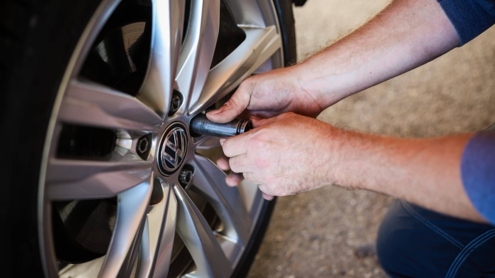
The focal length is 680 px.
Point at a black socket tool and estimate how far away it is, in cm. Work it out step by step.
Location: (217, 127)
Endpoints: (189, 126), (252, 128)
Span in the image = sqrt((252 - 189)^2 + (128 - 126)^2) = 63 px
Real span: about 7.7 cm
Distance from the camera = focal length * real span / span in the image = 680 * 7.7 / 63 = 83.1 cm
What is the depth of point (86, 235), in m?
0.793
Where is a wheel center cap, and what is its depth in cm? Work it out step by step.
Location: (172, 149)
Endpoints: (166, 175), (179, 122)
Span in the image = sqrt((179 - 166)^2 + (175 - 122)^2) = 55 px
Real span: about 6.5 cm
Distance from the camera = focal length * real span / span in the image = 680 * 6.5 / 55 = 80.4 cm
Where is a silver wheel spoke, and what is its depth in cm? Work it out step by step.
Location: (94, 177)
Endpoints: (47, 182), (151, 172)
Span in the image = sqrt((151 - 47)^2 + (182 - 172)^2) = 104 px
Real span: about 10.7 cm
Distance from the camera = focal length * real span / span in the image = 680 * 10.7 / 104 = 70.0 cm
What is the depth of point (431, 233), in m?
0.975
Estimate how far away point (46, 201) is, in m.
0.659
